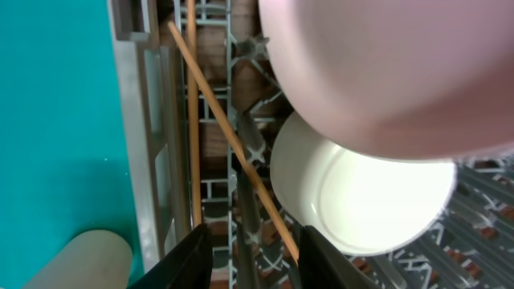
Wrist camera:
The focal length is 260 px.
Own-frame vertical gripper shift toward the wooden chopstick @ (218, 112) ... up
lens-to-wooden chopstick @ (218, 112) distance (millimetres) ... 177
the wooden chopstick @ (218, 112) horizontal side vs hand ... left
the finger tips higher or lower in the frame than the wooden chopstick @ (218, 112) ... lower
